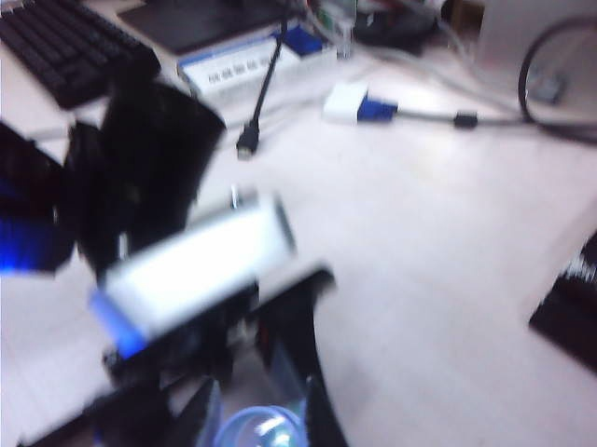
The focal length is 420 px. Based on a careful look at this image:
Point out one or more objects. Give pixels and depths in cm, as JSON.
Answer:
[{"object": "lid", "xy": [259, 431], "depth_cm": 11.3}]

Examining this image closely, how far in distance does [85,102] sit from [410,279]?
1.506ft

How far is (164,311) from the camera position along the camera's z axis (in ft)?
0.43

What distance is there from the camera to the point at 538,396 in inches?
10.12

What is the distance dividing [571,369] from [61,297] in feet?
1.19

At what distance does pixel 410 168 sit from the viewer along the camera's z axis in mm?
412

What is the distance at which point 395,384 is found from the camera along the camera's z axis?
0.27 metres

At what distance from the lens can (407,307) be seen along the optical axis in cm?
30.4

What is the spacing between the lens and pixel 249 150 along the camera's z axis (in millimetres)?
435

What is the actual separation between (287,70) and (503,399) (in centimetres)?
43.0

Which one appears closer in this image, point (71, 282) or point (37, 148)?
point (37, 148)

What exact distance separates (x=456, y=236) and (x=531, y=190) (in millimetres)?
92

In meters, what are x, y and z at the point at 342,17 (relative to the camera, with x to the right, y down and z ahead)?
(0.055, -0.292, 0.606)

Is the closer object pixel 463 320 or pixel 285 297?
pixel 285 297

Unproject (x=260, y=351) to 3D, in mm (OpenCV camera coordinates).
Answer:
(-25, 75, 247)

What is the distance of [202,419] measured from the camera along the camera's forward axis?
8.1 centimetres

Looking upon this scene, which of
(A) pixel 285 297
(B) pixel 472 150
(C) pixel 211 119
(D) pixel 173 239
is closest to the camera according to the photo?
(D) pixel 173 239

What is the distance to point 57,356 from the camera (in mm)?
295
